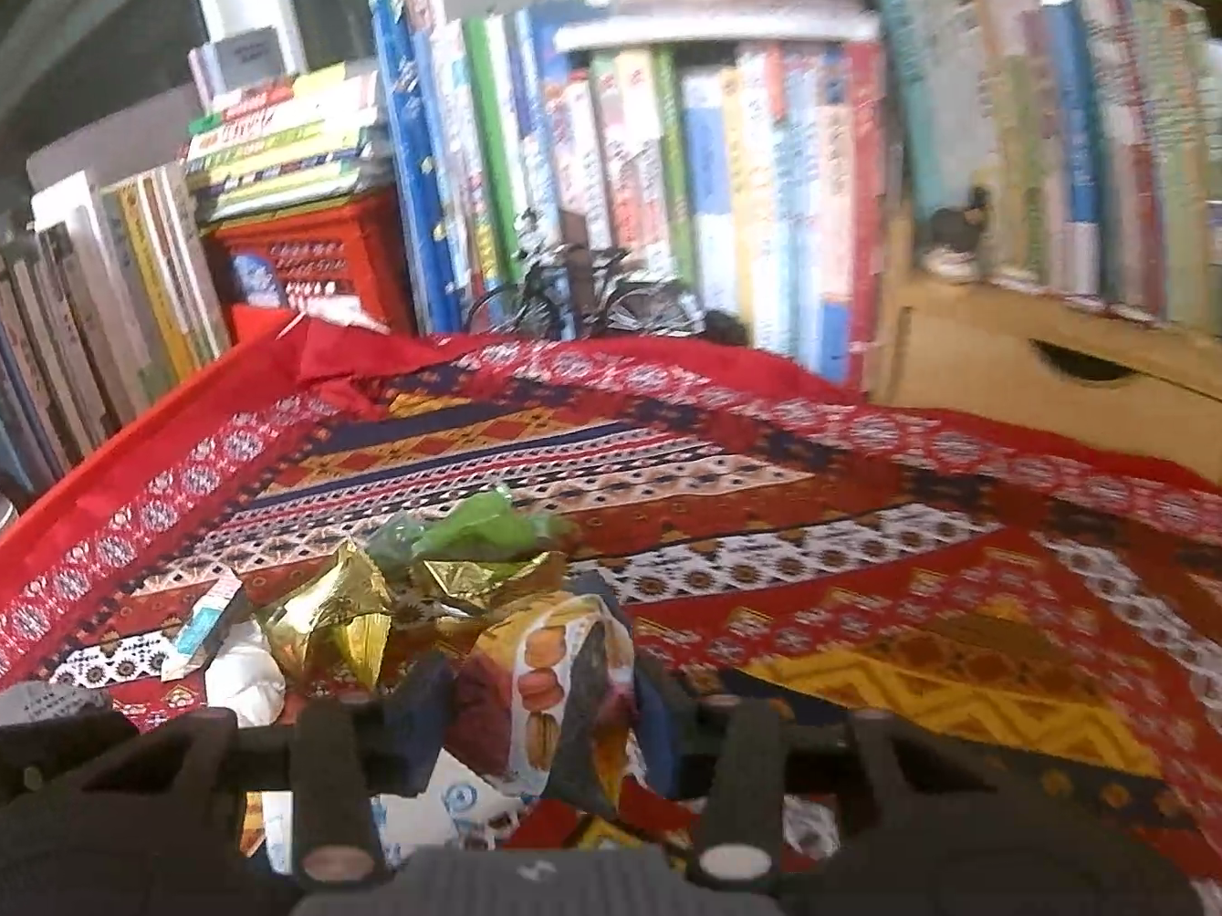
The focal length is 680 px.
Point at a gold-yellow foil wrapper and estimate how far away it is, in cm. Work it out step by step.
Location: (346, 605)
Edges: (302, 587), (379, 672)
Span in the image = √((379 - 302)² + (672 - 587)²) = 115 px
Physical span ≈ 5.2 cm
Distance = focal length × physical span / span in the image = 680 × 5.2 / 115 = 30.7 cm
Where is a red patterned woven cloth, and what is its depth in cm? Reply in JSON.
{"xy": [1071, 608], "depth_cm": 25.5}
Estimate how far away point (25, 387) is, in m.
0.418
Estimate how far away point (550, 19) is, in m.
0.365
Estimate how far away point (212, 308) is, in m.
0.588
